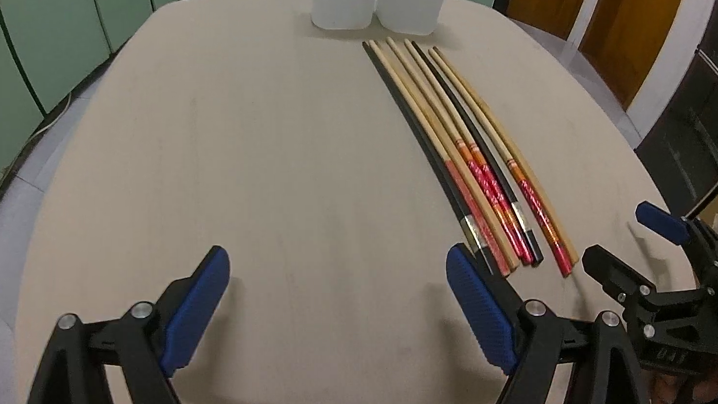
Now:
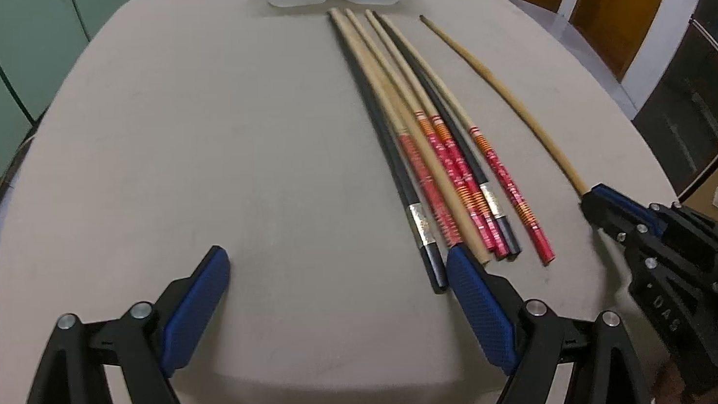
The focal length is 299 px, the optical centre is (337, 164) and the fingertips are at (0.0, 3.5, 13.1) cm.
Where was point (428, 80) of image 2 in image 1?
[469, 112]
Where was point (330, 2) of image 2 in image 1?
[371, 29]
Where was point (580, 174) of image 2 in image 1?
[592, 201]
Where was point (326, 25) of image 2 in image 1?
[366, 52]
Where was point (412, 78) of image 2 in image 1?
[451, 108]
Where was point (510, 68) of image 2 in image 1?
[533, 103]
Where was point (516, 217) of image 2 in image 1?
[540, 232]
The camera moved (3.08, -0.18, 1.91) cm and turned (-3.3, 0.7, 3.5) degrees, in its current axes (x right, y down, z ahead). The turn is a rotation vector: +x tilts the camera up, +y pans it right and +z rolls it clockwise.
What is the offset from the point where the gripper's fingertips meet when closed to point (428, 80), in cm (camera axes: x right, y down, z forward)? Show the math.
Same point in image 1: (469, 112)
Lens distortion: too large to triangulate
Depth by eye ≈ 19.8 cm
Right of the camera ≈ 6.4 cm
Down from the camera ≈ -5.9 cm
Offset = (right, down, depth) − fingertips = (6.4, -5.9, 19.8) − (0.0, 3.5, 13.1) = (6.4, -9.4, 6.7) cm
Between the fingers? no
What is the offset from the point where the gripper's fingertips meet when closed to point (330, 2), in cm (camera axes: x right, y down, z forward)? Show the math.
Same point in image 1: (371, 29)
Lens distortion: too large to triangulate
Depth by eye ≈ 27.0 cm
Right of the camera ≈ -0.8 cm
Down from the camera ≈ -16.3 cm
Offset = (right, down, depth) − fingertips = (-0.8, -16.3, 27.0) − (0.0, 3.5, 13.1) = (-0.8, -19.8, 13.9) cm
Between the fingers? no
